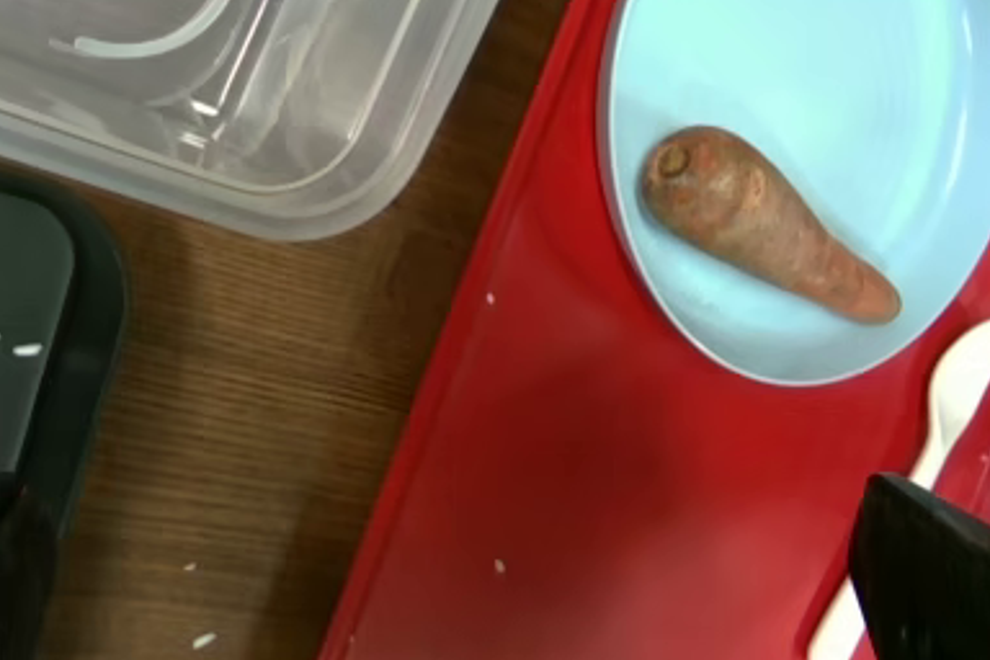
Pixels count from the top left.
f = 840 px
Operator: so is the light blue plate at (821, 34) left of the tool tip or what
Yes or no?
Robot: no
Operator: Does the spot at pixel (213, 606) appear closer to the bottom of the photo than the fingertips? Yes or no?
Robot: yes
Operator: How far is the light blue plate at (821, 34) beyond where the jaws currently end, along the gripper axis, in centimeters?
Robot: 21.4
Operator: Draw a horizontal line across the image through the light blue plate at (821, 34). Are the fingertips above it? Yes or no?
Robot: no
